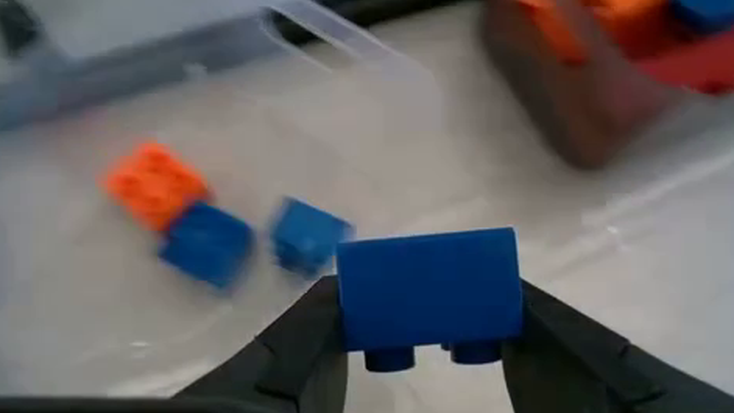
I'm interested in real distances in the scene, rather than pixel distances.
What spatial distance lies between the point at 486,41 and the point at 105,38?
211 millimetres

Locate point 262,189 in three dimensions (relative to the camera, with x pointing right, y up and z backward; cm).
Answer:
(-5.2, 0.8, -25.2)

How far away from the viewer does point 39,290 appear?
225mm

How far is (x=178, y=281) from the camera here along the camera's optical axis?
0.756 ft

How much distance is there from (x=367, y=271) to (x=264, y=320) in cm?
15.2

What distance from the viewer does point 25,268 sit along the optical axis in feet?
0.749

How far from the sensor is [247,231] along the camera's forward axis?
225 millimetres

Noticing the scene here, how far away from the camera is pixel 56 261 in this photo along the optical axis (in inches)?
9.08

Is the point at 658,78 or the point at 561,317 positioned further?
the point at 658,78

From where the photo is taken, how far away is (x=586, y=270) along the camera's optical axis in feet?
0.803

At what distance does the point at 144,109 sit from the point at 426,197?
0.512ft

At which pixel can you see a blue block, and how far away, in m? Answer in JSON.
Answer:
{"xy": [427, 293], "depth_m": 0.085}

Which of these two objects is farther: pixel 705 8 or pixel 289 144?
pixel 289 144

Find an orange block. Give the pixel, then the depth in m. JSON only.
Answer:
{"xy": [155, 183], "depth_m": 0.222}

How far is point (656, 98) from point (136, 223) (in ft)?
0.794

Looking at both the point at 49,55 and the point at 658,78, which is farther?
the point at 49,55

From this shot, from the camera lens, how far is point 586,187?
264 millimetres

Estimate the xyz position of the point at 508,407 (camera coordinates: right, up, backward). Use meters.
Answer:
(0.061, -0.087, -0.217)

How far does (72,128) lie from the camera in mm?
260
